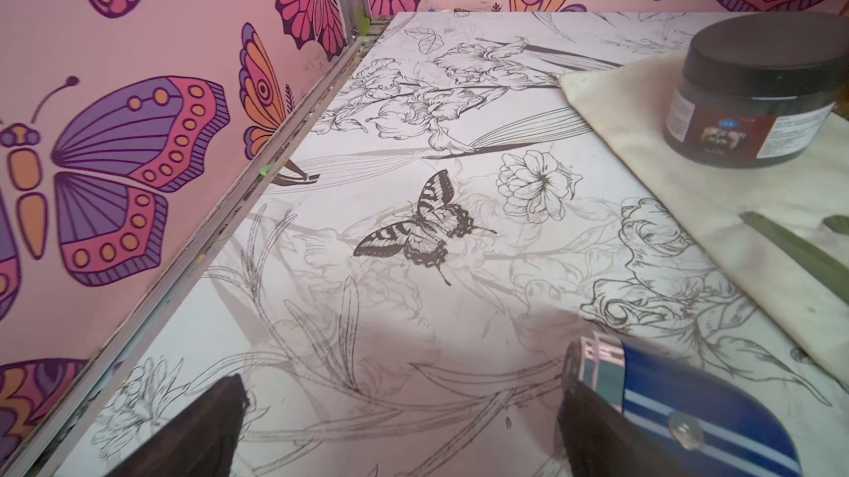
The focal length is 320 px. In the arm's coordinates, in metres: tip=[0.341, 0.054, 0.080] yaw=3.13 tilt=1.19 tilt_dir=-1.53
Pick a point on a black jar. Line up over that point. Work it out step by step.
Black jar: pixel (766, 90)
Going straight down, the gripper lands at: (423, 440)
Gap right in the image ~ 0.188 m
Gap up in the image ~ 0.129 m
Image right, in the arm's axes = (cos(yaw), sin(yaw)) = (cos(3.13), sin(3.13)) = (-1.000, 0.012)
Image up, in the arm's axes = (-sin(yaw), cos(yaw)) = (-0.012, -1.000)
Move = gap right * image right + gap up * image up = 0.188 * (-1.000, 0.012) + 0.129 * (-0.012, -1.000) = (-0.190, -0.127) m
Target = tip + move = (0.341, 0.054) + (-0.190, -0.127) = (0.151, -0.073) m
Distance to move = sqrt((-0.190)**2 + (-0.127)**2) = 0.229 m
Lined up before the move (within 0.02 m)? 0.229 >= 0.02, so no
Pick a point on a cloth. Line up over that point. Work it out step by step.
Cloth: pixel (656, 171)
Going straight down, the gripper lands at: (423, 440)
Gap right in the image ~ 0.157 m
Gap up in the image ~ 0.132 m
Image right, in the arm's axes = (cos(yaw), sin(yaw)) = (cos(3.13), sin(3.13)) = (-1.000, 0.012)
Image up, in the arm's axes = (-sin(yaw), cos(yaw)) = (-0.012, -1.000)
Move = gap right * image right + gap up * image up = 0.157 * (-1.000, 0.012) + 0.132 * (-0.012, -1.000) = (-0.159, -0.130) m
Target = tip + move = (0.341, 0.054) + (-0.159, -0.130) = (0.182, -0.076) m
Distance to move = sqrt((-0.159)**2 + (-0.130)**2) = 0.205 m
Lined up before the move (within 0.02 m)? 0.205 >= 0.02, so no
